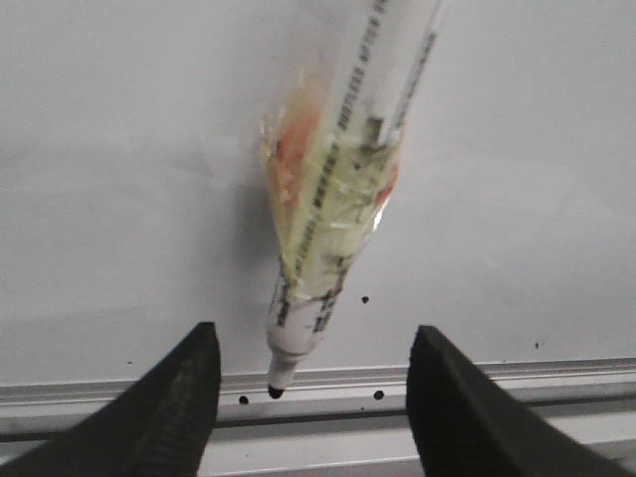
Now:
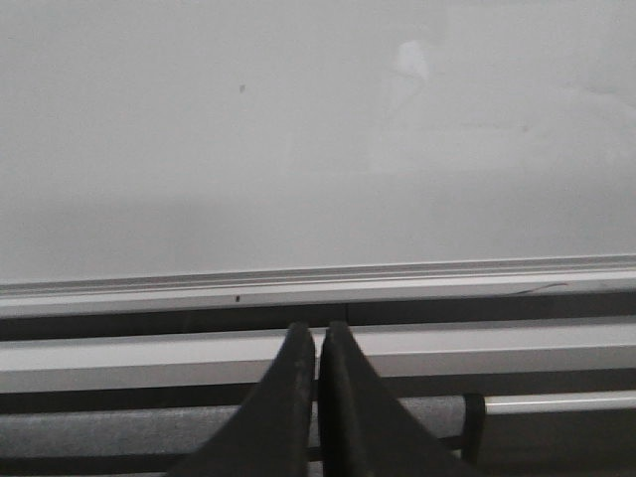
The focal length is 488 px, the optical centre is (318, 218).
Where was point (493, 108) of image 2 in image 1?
out of view
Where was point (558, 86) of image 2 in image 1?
out of view
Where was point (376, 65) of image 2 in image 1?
out of view
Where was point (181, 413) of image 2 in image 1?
out of view
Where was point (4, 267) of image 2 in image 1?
out of view
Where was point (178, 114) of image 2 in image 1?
out of view
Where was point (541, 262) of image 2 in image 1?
out of view
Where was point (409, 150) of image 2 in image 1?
out of view
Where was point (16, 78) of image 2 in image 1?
out of view
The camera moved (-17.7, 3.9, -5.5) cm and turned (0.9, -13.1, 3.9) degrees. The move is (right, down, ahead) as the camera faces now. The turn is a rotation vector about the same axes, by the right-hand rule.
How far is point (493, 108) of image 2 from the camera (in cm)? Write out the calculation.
Same point in image 1: out of view, so can't triangulate
Estimated depth ≈ 17.6 cm
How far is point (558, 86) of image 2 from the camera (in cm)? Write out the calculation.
Same point in image 1: out of view, so can't triangulate
Estimated depth ≈ 17.1 cm
